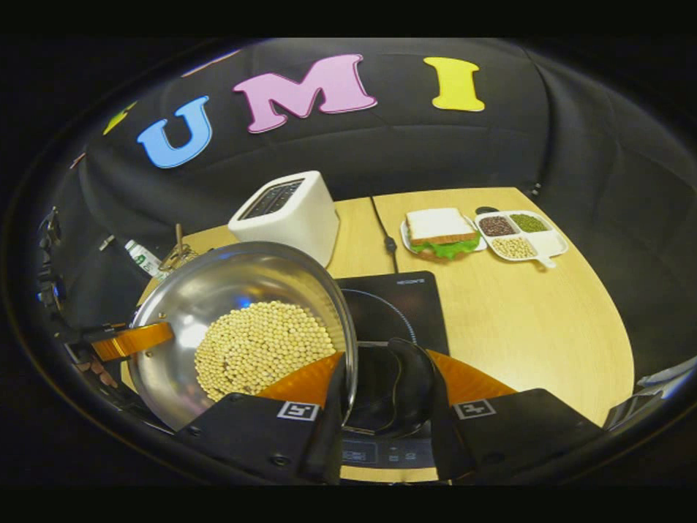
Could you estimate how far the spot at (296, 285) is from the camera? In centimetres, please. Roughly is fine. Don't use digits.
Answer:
twenty-one centimetres
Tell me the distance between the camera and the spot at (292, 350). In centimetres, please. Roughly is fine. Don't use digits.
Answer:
eighteen centimetres
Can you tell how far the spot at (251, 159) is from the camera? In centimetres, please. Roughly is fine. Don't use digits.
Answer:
fifty-five centimetres
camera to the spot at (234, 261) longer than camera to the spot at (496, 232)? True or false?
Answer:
false
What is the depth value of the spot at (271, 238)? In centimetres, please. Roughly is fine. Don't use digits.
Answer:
thirty centimetres
